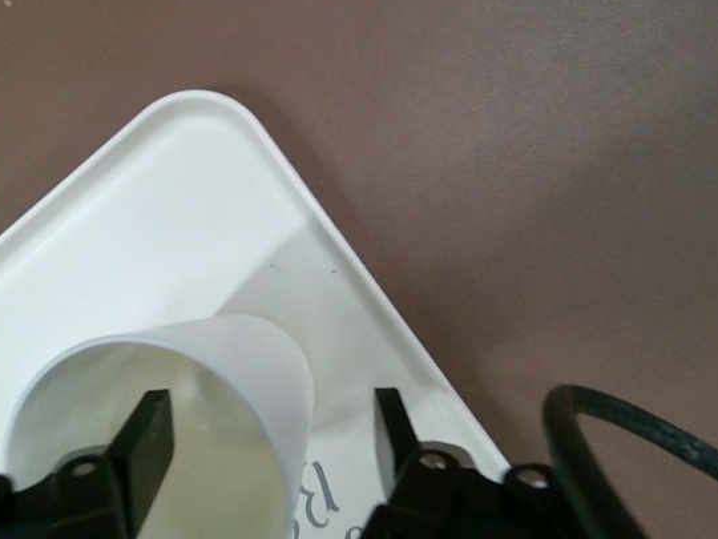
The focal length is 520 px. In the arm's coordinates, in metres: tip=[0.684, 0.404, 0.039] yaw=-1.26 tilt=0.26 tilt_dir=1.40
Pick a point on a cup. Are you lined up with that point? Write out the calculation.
Cup: pixel (236, 373)
Going straight down, the gripper lands at: (300, 373)
Offset right in the picture ≈ -0.001 m
Offset up in the picture ≈ 0.019 m
Picture right, in the arm's axes = (cos(yaw), sin(yaw)) = (cos(-1.26), sin(-1.26)) = (0.306, -0.952)
Picture up, in the arm's axes = (-sin(yaw), cos(yaw)) = (0.952, 0.306)
Move = offset right · picture right + offset up · picture up = -0.001 · (0.306, -0.952) + 0.019 · (0.952, 0.306) = (0.018, 0.007) m
New position = tip + move = (0.684, 0.404) + (0.018, 0.007) = (0.702, 0.411) m
Length of the move = √(0.018² + 0.007²) = 0.019 m
Lined up (within 0.02 m)? 0.019 < 0.02, so yes
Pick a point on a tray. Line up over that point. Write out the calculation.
Tray: pixel (188, 220)
Going straight down, the gripper lands at: (300, 373)
Offset right in the picture ≈ -0.046 m
Offset up in the picture ≈ 0.061 m
Picture right, in the arm's axes = (cos(yaw), sin(yaw)) = (cos(-1.26), sin(-1.26)) = (0.306, -0.952)
Picture up, in the arm's axes = (-sin(yaw), cos(yaw)) = (0.952, 0.306)
Move = offset right · picture right + offset up · picture up = -0.046 · (0.306, -0.952) + 0.061 · (0.952, 0.306) = (0.044, 0.062) m
New position = tip + move = (0.684, 0.404) + (0.044, 0.062) = (0.728, 0.466) m
Length of the move = √(0.044² + 0.062²) = 0.076 m
Lined up before moving (within 0.02 m)? 0.076 ≥ 0.02, so no
